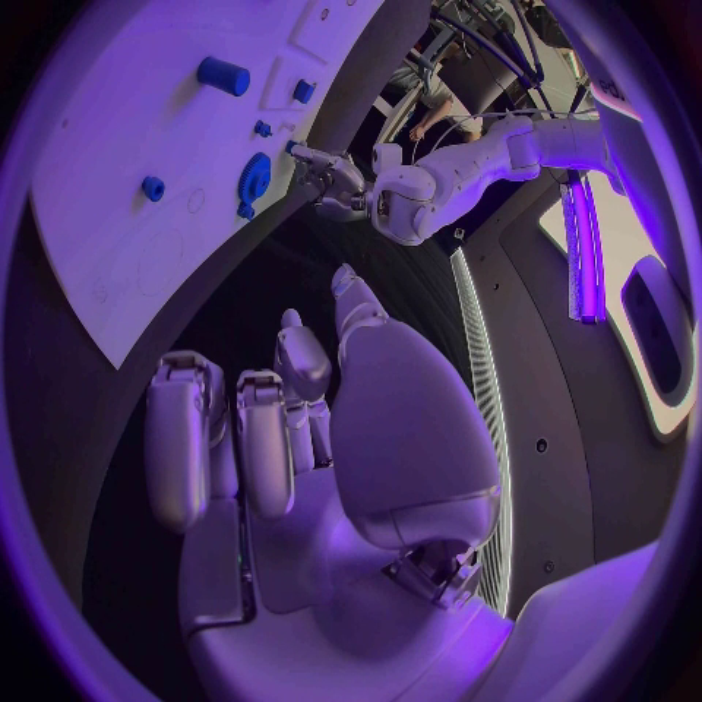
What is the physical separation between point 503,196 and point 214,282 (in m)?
3.354

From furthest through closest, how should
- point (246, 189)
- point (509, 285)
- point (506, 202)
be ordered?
point (506, 202), point (509, 285), point (246, 189)

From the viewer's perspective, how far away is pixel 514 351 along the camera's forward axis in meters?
1.190

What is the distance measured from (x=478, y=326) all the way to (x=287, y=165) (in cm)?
190.6

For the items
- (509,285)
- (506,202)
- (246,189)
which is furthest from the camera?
(506,202)

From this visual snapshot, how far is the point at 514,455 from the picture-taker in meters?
0.887

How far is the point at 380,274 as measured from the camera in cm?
124.0

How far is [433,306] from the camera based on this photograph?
61.41 inches

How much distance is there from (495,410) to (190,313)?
1615 millimetres

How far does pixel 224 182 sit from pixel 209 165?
0.038 metres

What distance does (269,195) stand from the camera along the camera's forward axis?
0.974 ft

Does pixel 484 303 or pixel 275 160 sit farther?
pixel 484 303

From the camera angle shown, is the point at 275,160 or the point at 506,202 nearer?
the point at 275,160

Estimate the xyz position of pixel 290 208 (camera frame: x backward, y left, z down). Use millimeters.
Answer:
(-454, 145, -301)

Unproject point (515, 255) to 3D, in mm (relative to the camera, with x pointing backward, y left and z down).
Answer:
(-1499, -1762, -801)

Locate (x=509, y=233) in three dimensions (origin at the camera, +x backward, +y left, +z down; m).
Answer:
(-1.677, -1.925, -1.113)

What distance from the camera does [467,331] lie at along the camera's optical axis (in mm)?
1713

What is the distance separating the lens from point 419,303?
1423mm

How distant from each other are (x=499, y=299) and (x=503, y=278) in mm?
220

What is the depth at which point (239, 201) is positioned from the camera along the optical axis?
0.720 ft

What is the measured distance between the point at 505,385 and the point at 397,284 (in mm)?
1002

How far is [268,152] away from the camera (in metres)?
0.208

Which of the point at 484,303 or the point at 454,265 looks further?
the point at 454,265
